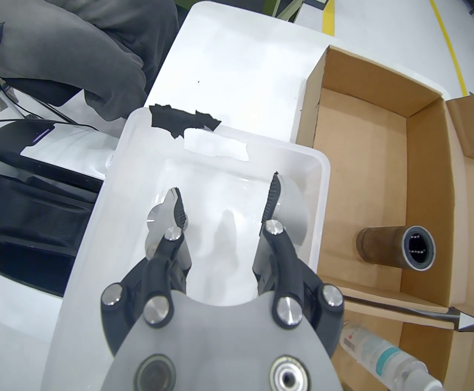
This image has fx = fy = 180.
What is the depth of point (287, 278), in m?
0.067
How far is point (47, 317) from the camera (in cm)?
37.8
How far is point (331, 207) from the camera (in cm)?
25.9
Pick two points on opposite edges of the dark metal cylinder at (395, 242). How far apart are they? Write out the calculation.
Actual size ~ 4.8 cm
Edge pixels: (395, 226), (395, 267)
Size in pixels = 267 - 226 = 41 px
